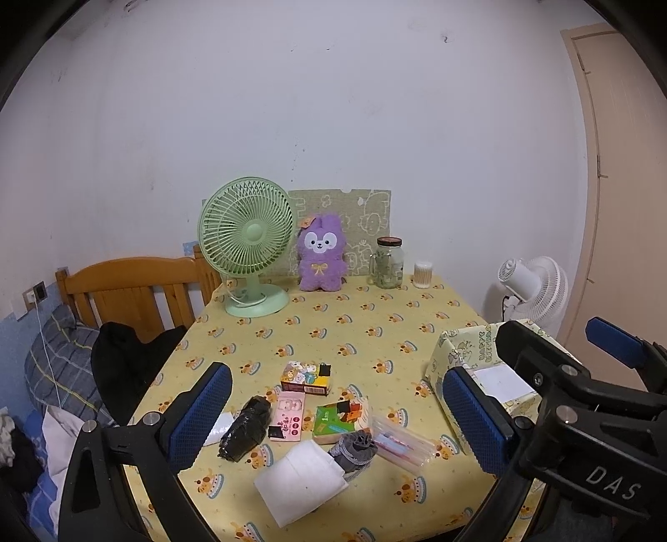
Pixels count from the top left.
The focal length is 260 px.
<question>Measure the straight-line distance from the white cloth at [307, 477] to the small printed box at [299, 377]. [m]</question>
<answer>0.175</answer>
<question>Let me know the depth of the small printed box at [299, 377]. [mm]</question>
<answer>372</answer>
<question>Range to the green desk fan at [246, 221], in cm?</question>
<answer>48.1</answer>
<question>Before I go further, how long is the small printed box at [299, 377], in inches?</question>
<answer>2.9</answer>
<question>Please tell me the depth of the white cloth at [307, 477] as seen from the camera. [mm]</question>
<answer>209</answer>
